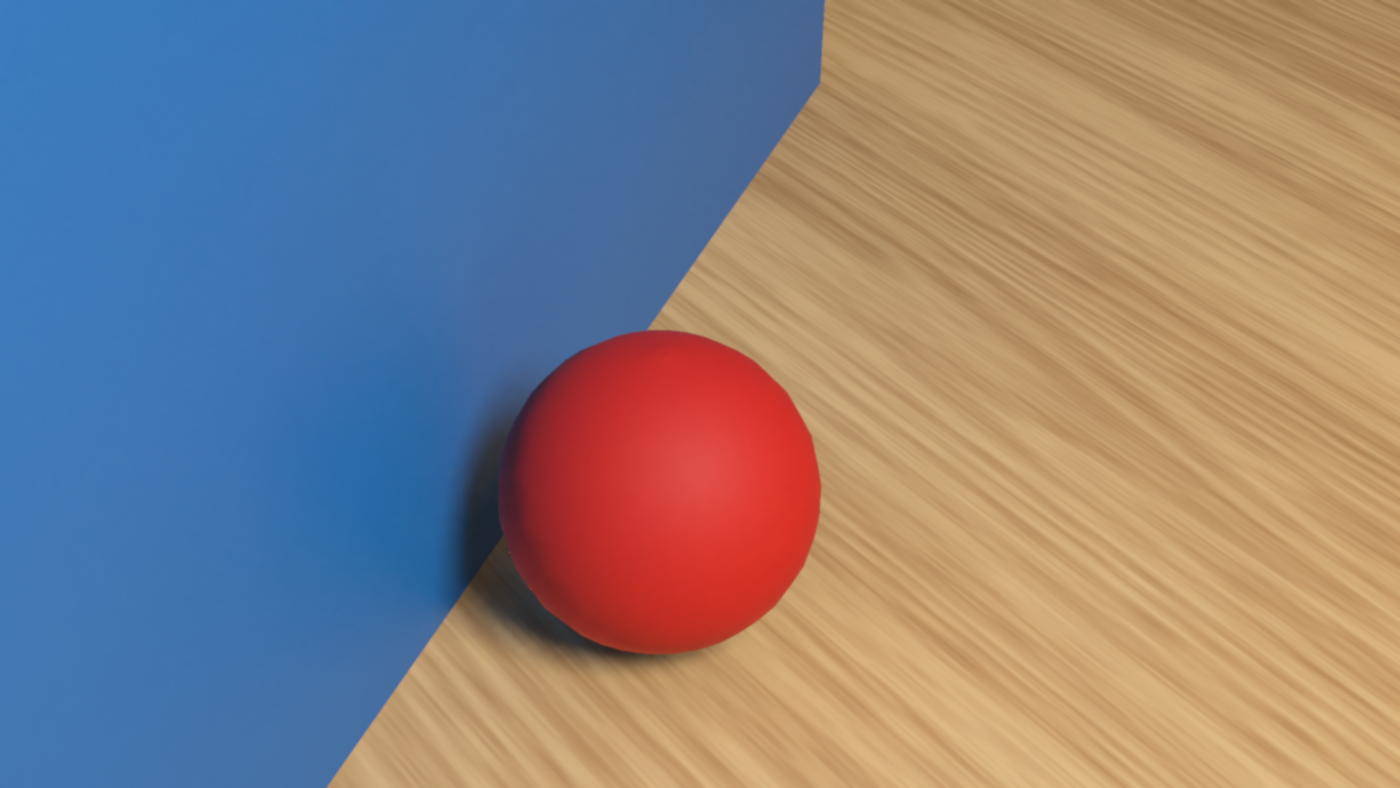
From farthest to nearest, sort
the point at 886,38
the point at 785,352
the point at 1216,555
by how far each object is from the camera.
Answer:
the point at 886,38 > the point at 785,352 > the point at 1216,555

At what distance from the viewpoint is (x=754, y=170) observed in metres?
0.513

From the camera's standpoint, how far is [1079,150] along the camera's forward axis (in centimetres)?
52.9

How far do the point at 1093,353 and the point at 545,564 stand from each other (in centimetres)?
14.6

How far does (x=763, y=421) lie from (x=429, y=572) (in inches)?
2.30

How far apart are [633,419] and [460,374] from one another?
34mm

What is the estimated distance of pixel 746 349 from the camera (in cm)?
45.1

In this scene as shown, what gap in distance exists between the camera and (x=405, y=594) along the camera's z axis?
1.175 ft

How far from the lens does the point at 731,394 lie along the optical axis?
34.8 centimetres

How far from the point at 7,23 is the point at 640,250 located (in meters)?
0.221

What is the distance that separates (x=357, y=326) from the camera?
0.322 metres

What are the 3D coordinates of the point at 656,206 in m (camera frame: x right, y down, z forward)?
(-0.008, -0.035, 0.447)

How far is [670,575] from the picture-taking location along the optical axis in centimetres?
34.3

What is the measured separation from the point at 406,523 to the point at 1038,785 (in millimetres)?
100

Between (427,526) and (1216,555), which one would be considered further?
(1216,555)

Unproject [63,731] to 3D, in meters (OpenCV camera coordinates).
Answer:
(-0.070, 0.037, 0.264)

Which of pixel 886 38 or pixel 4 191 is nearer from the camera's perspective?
pixel 4 191

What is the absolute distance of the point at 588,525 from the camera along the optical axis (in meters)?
0.343

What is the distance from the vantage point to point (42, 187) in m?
0.240

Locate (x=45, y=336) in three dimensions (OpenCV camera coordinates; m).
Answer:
(-0.067, -0.006, 0.245)

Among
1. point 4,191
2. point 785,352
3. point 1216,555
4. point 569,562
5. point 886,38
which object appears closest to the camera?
point 4,191

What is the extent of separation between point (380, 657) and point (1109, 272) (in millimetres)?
192

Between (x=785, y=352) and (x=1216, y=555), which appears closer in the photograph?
(x=1216, y=555)
